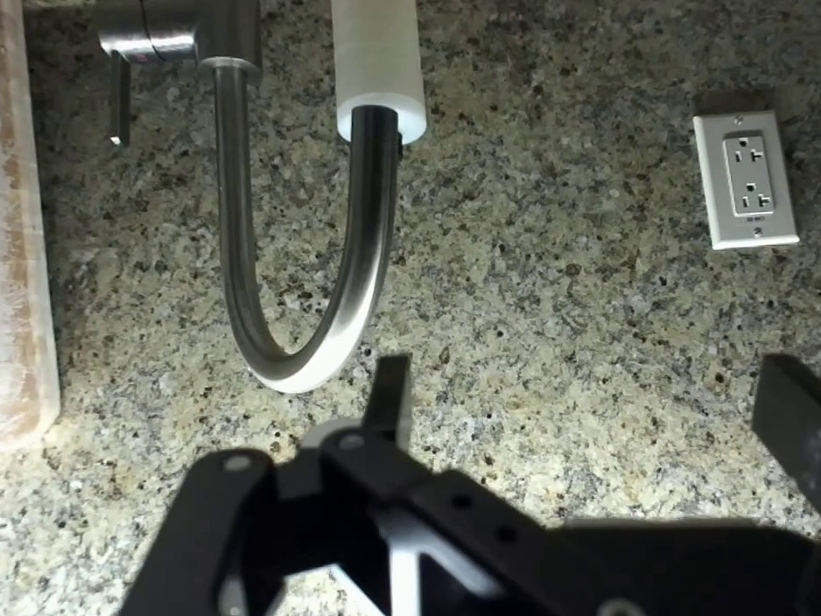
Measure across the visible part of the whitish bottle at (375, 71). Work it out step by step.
True size ≈ 5.9 cm
Endpoints: (335, 73), (421, 69)
Size in the image = √((421 - 335)² + (73 - 69)²) = 86 px
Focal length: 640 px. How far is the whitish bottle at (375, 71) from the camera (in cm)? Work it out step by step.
Depth = focal length · true size / size in the image = 640 · 5.9 / 86 = 43.9 cm
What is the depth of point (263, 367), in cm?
39.8
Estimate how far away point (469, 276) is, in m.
0.516
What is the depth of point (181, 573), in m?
0.083
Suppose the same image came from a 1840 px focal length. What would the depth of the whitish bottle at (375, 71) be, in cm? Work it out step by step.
Depth = focal length · true size / size in the image = 1840 · 5.9 / 86 = 126.2 cm
